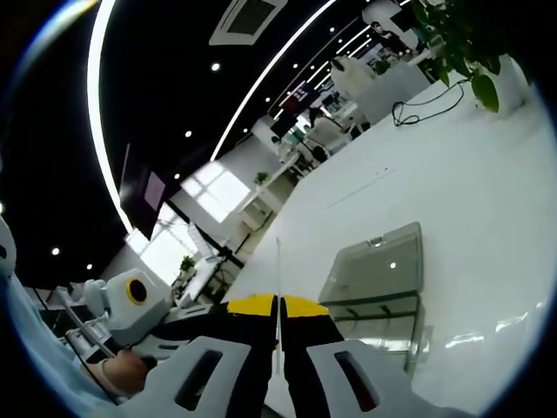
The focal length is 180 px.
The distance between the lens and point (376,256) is 25.1 centimeters.
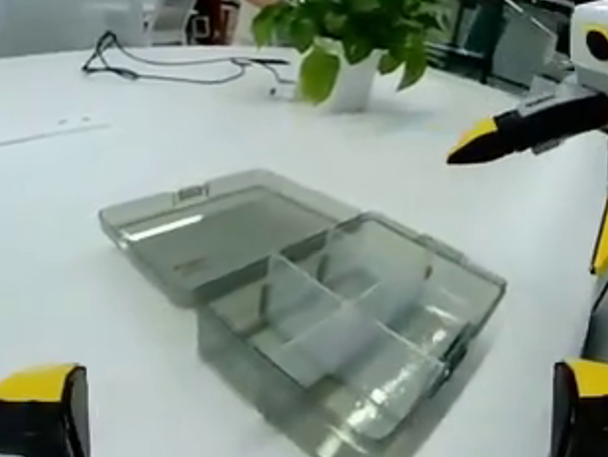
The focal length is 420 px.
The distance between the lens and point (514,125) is 27.9 centimeters.
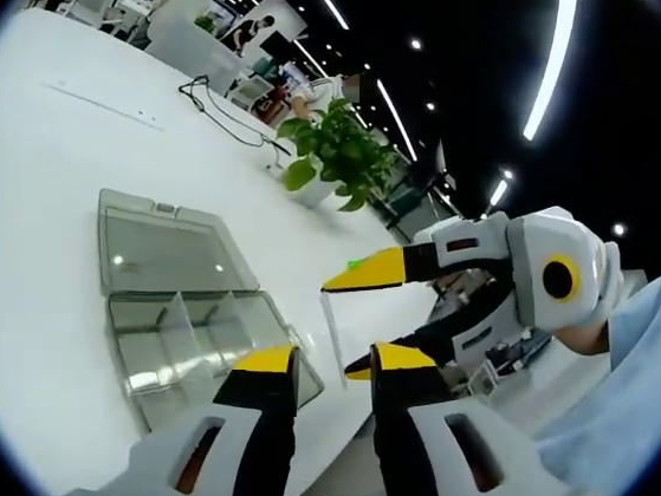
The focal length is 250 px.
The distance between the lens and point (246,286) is 25.0 centimeters.
